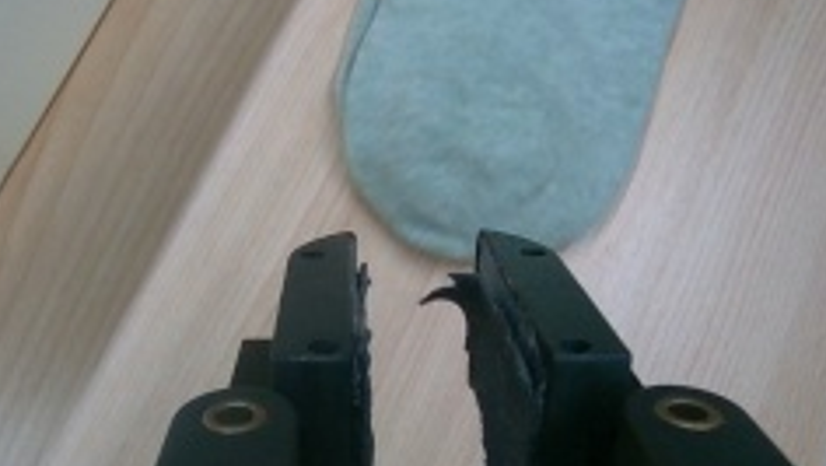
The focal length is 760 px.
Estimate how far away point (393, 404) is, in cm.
18.4
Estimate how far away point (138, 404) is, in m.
0.18
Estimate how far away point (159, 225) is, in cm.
18.8
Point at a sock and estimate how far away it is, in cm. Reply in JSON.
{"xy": [519, 1], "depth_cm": 20.5}
